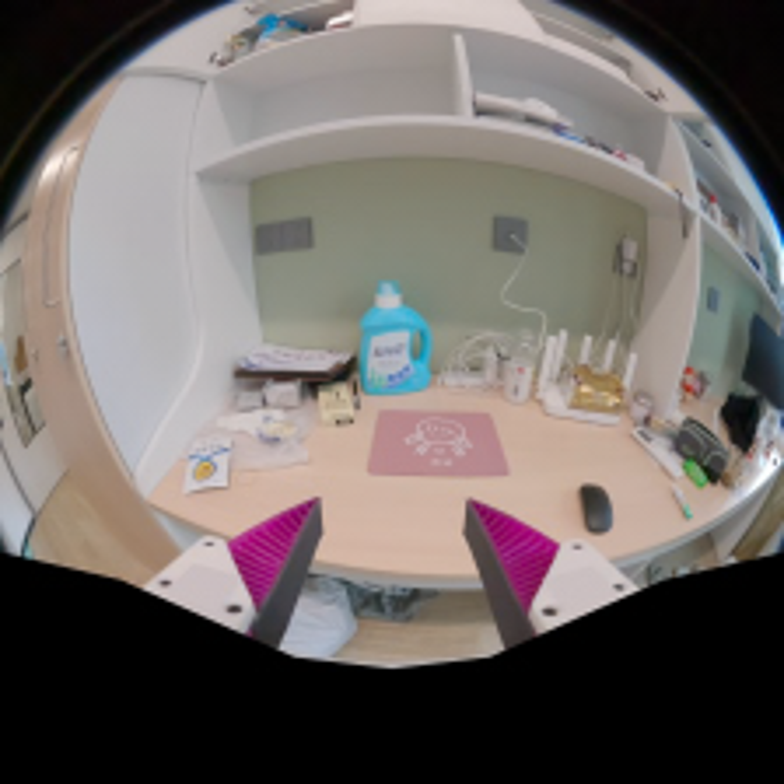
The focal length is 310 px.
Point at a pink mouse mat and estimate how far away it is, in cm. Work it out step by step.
Position in the image: (439, 442)
Edge pixels: (372, 442), (498, 442)
Apparent size = 498 − 372 = 126 px
Physical size ≈ 25.9 cm
Distance = focal length × physical size / apparent size = 310 × 25.9 / 126 = 63.7 cm
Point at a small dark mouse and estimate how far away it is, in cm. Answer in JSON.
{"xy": [596, 509], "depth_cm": 39.6}
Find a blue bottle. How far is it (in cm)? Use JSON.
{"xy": [397, 341], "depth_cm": 71.1}
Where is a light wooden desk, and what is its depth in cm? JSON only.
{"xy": [404, 519], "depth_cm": 44.5}
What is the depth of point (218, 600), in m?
0.062
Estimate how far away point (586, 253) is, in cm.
64.6
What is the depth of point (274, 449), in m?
0.563
